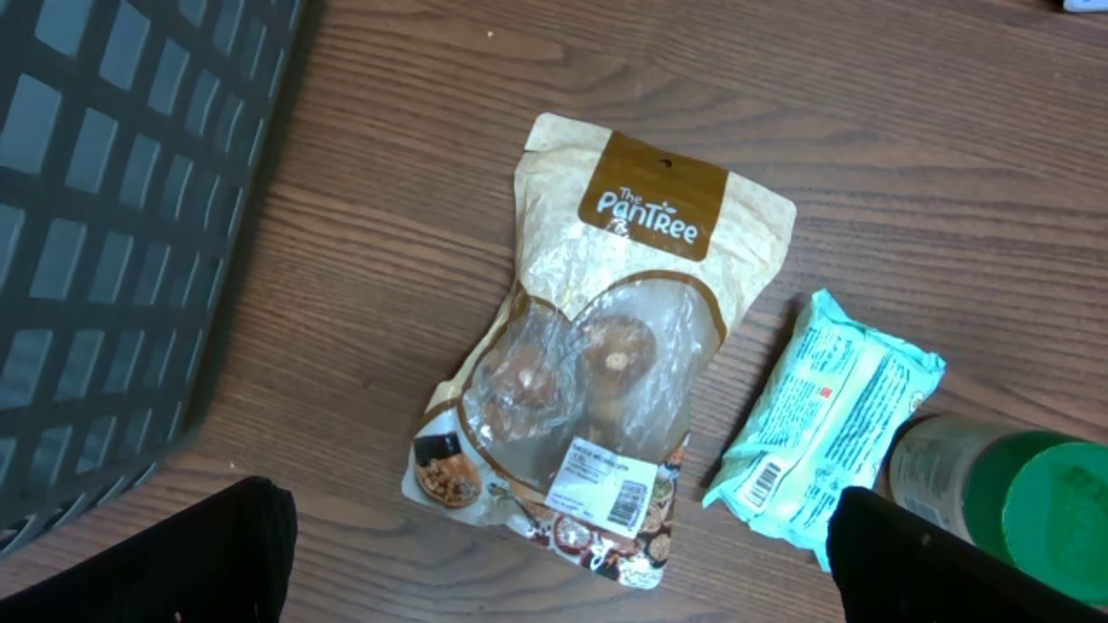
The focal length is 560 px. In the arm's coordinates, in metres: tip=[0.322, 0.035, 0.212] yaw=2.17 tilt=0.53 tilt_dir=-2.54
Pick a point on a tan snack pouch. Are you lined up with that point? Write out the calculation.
Tan snack pouch: at (547, 452)
Going straight down, the gripper lands at: (554, 408)
Error right in the image ≈ -0.003 m
Error up in the image ≈ -0.022 m
Image right, in the arm's axes = (cos(yaw), sin(yaw)) = (cos(2.17), sin(2.17)) = (-0.564, 0.826)
Image up, in the arm's axes = (-sin(yaw), cos(yaw)) = (-0.826, -0.564)
Move = error right * image right + error up * image up = -0.003 * (-0.564, 0.826) + (-0.022) * (-0.826, -0.564) = (0.020, 0.010) m
New position = tip + move = (0.322, 0.035) + (0.020, 0.010) = (0.342, 0.045) m
Length of the move = sqrt(0.020^2 + 0.010^2) = 0.022 m
Lined up (within 0.02 m)? 0.022 >= 0.02, so no
